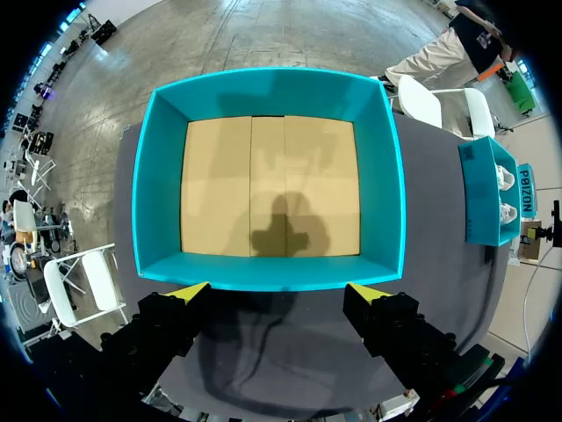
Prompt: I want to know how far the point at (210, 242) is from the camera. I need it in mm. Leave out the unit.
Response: 336

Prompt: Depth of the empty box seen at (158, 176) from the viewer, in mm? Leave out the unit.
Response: 257

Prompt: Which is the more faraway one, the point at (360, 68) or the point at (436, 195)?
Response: point at (360, 68)

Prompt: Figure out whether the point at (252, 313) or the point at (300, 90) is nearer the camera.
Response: point at (300, 90)

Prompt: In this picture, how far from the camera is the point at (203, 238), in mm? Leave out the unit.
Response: 336

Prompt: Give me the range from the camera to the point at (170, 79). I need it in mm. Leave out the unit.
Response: 1131

